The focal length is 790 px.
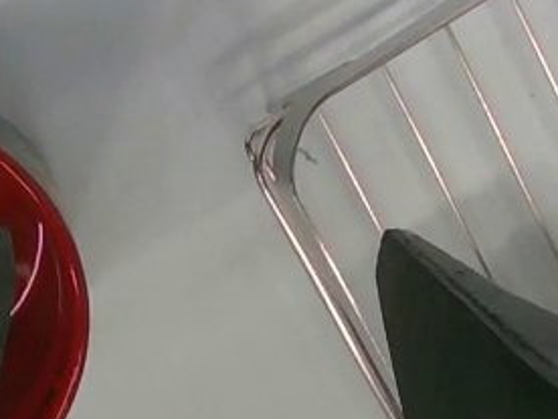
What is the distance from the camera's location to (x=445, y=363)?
11.5 centimetres

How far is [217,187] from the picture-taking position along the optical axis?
304 mm

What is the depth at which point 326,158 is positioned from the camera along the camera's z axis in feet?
1.037

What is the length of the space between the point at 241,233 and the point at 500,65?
128 mm

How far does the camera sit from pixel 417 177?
33.0 cm

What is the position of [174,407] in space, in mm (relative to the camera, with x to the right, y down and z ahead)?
(-41, 77, 314)

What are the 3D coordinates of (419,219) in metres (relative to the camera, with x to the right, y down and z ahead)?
(0.057, 0.004, 0.333)

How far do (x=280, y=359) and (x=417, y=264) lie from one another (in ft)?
0.667

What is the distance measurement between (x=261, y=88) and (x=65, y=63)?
75mm

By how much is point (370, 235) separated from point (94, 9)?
0.141 m

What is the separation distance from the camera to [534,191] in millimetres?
347

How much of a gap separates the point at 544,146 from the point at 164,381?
0.186 metres

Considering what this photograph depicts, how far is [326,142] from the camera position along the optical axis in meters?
0.315

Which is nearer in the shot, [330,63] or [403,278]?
[403,278]

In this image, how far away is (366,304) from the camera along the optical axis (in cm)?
33.2

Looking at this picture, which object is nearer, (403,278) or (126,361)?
(403,278)

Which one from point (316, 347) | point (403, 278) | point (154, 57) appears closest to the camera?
point (403, 278)

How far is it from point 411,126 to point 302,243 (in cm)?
6.5

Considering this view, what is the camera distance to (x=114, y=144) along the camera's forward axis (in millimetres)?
290

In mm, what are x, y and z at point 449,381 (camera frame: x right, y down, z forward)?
(23, 23, 113)

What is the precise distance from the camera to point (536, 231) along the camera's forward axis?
35.1 centimetres

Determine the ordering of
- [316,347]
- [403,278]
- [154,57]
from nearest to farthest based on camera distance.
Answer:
[403,278], [154,57], [316,347]
